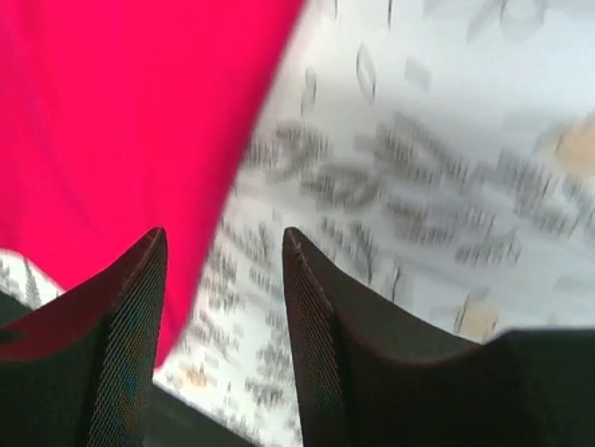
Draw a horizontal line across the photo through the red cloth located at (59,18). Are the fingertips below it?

yes

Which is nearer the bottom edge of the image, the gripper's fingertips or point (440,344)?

point (440,344)

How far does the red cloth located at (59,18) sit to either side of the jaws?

left 5.8 cm

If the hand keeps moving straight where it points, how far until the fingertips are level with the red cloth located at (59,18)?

roughly 7.7 cm

